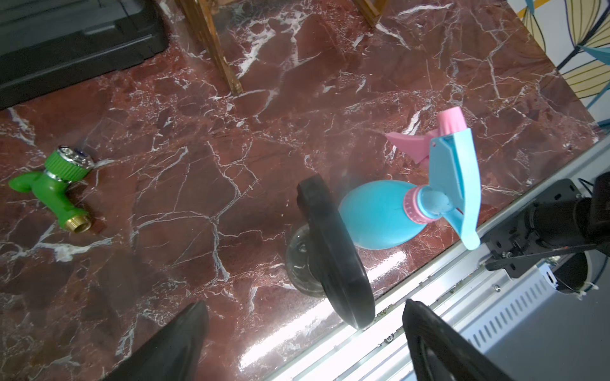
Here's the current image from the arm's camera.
left or right the green ribbed knob = left
the green ribbed knob camera depth (cm) = 26.4
